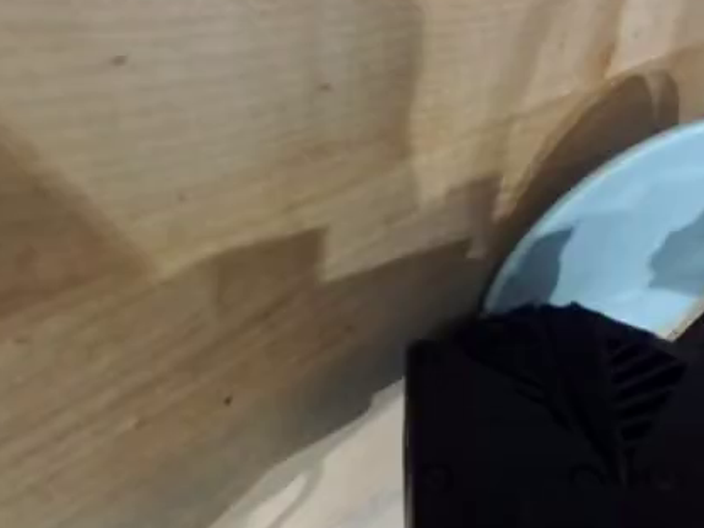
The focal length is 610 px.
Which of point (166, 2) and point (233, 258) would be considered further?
point (233, 258)

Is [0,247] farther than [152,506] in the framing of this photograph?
No

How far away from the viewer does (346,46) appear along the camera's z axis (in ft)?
0.334

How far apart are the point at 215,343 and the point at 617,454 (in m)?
0.088

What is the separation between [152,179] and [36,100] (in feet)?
0.064

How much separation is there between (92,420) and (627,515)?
0.093m

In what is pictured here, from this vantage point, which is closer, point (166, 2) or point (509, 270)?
point (166, 2)

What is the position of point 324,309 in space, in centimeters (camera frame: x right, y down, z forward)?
(-0.6, 1.0, 13.8)

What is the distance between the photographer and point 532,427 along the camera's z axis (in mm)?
137

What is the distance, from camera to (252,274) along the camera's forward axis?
116 millimetres

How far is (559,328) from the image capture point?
6.70 inches

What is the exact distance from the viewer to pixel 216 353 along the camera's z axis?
0.121m

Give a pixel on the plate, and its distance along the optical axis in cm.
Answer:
(649, 215), 18.7 cm

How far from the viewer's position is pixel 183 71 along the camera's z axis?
3.37 inches

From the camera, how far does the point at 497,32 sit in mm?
125

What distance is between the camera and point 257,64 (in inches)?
3.65

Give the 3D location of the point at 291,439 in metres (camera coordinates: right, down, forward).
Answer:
(-0.015, 0.045, 0.159)
